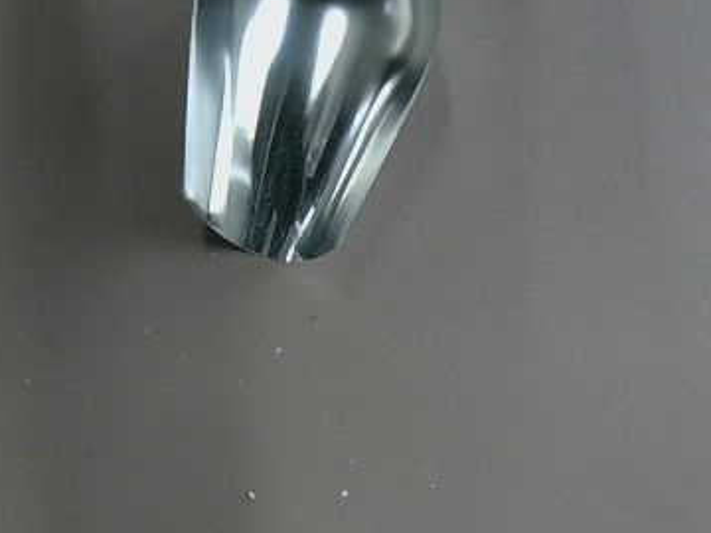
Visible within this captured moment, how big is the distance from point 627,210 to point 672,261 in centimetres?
3.0

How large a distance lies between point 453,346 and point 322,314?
0.058m

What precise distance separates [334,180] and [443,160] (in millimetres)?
51

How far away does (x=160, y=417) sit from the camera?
1.312 ft

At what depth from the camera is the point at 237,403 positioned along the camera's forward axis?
0.398 m

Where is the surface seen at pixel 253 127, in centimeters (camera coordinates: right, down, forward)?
(-4.1, -5.6, 38.6)

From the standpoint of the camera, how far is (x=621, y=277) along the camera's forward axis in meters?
0.392

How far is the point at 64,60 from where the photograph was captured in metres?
0.420

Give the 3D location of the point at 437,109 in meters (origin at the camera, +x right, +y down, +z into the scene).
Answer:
(0.036, -0.069, 0.406)

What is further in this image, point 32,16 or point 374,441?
point 32,16

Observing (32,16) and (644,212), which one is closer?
(644,212)

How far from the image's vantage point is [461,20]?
410mm

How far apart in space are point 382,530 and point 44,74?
24.5 centimetres

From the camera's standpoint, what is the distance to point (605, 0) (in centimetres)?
40.6

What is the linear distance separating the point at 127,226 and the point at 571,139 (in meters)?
0.197

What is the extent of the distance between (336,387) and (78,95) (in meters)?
0.168

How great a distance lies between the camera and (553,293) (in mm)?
393

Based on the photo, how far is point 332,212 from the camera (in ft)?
1.272

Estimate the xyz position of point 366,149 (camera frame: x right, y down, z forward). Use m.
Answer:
(0.005, -0.048, 0.385)

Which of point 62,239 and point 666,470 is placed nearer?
point 666,470

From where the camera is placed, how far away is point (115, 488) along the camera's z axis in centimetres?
39.8
